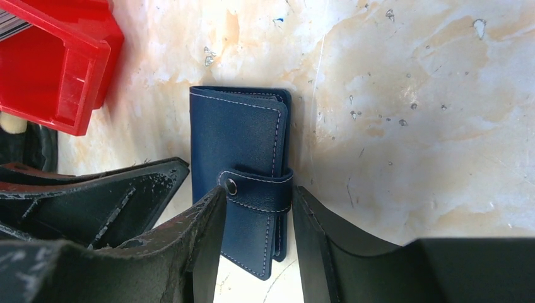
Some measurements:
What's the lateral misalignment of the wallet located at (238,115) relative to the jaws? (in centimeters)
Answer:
1.1 centimeters left
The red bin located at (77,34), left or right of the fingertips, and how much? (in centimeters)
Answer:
13.3 centimeters left
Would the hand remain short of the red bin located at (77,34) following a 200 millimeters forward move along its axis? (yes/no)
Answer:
no
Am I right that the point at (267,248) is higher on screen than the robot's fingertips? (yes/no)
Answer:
no
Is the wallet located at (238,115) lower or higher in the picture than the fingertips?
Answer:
higher
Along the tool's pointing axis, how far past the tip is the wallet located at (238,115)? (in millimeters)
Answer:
approx. 30 millimeters
